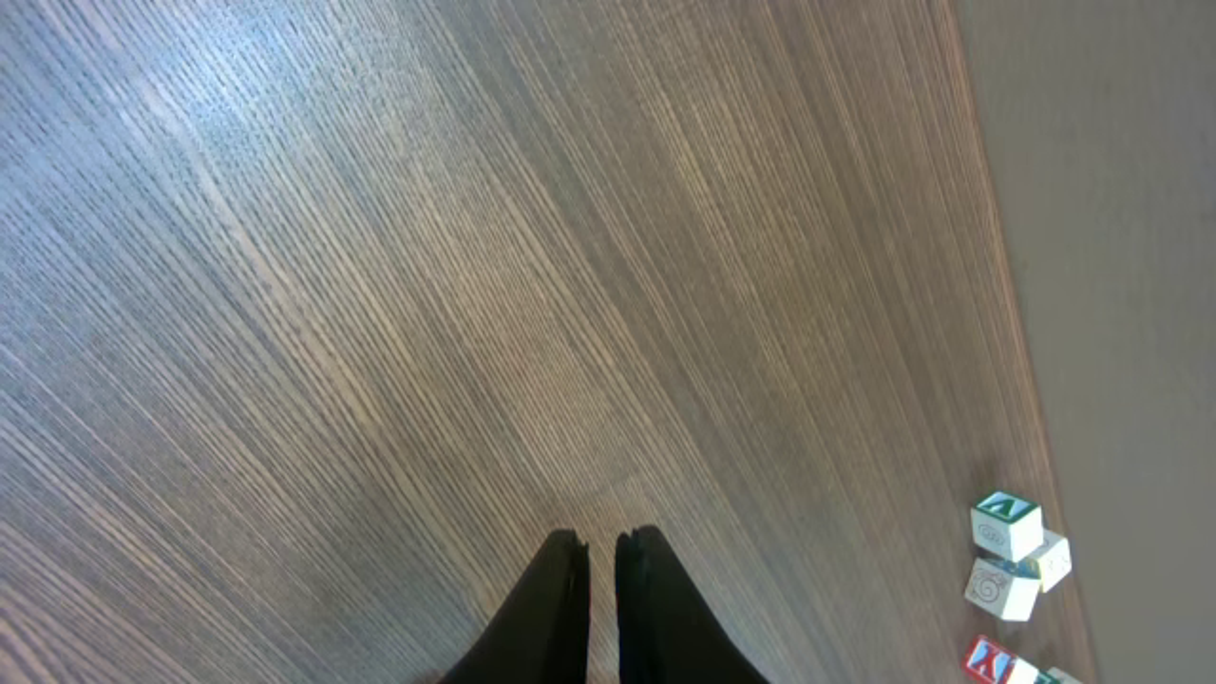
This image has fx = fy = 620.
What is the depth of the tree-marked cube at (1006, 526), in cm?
41.0
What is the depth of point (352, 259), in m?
0.238
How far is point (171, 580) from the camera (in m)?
0.230
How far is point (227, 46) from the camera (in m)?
0.212
